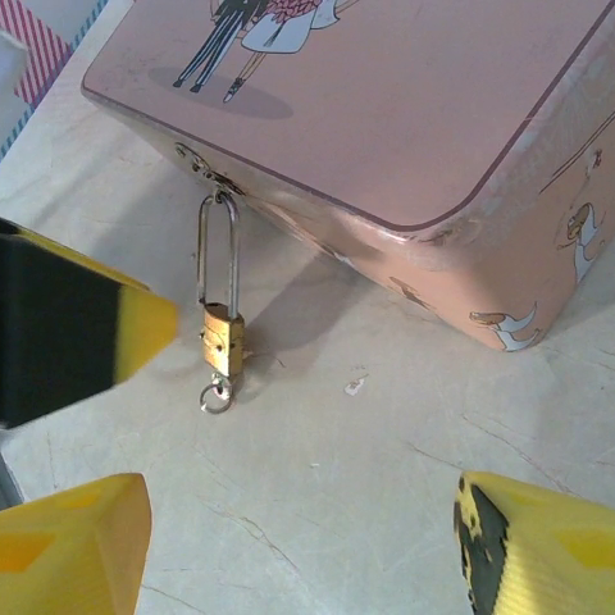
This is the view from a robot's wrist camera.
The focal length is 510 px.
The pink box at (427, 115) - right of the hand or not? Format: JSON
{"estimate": true}
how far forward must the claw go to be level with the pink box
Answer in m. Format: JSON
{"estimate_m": 0.063}
